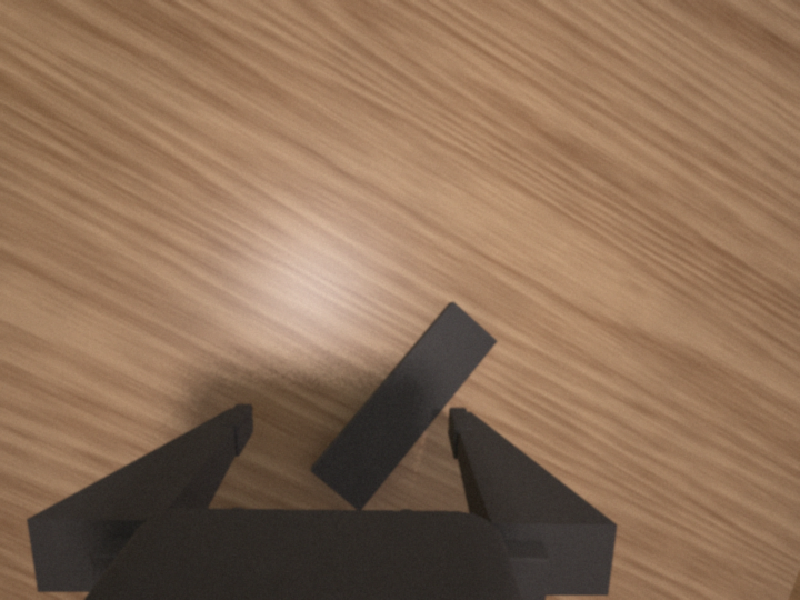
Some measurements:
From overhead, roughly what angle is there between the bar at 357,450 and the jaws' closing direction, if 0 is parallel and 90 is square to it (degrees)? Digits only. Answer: 50
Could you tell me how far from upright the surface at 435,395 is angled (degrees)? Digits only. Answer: 90
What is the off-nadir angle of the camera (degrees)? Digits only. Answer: 11
